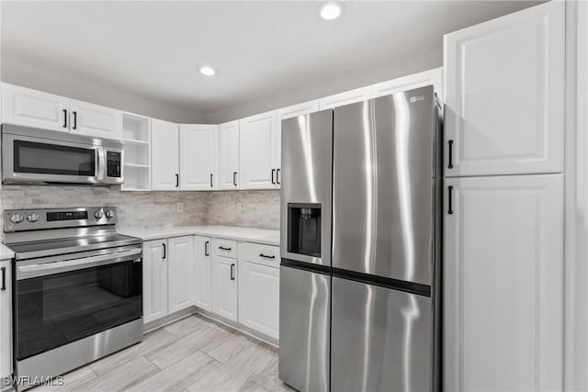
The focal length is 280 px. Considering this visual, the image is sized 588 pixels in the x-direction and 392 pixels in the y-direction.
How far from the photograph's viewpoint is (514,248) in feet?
4.46

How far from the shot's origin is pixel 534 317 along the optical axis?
1.31 metres

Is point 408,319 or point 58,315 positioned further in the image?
point 58,315

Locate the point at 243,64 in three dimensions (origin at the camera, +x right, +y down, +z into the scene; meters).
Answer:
(-0.45, -1.17, 2.46)

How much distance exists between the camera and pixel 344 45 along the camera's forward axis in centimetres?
214

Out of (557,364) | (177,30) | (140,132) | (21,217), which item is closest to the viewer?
(557,364)

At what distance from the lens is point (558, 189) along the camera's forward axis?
49.9 inches

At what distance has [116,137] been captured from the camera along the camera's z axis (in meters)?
2.70

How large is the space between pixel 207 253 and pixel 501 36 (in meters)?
2.88

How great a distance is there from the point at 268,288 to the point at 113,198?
1.96 m

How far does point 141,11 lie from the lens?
5.69 ft

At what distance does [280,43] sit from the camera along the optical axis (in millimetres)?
2109

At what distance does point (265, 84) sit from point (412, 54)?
1.42 metres

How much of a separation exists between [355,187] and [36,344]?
96.1 inches

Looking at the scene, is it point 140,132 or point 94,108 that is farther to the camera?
point 140,132

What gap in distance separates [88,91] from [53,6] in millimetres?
1289

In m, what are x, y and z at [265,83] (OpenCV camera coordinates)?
(-0.29, -1.18, 2.88)

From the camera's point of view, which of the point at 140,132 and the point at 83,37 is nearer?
the point at 83,37

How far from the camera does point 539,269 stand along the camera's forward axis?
1.30 m

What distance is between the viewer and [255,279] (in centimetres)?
252

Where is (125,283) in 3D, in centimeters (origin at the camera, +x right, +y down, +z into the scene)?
(-149, 77, 244)

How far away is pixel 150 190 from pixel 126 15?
1.72 metres

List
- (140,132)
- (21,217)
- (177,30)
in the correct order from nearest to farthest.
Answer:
(177,30) < (21,217) < (140,132)
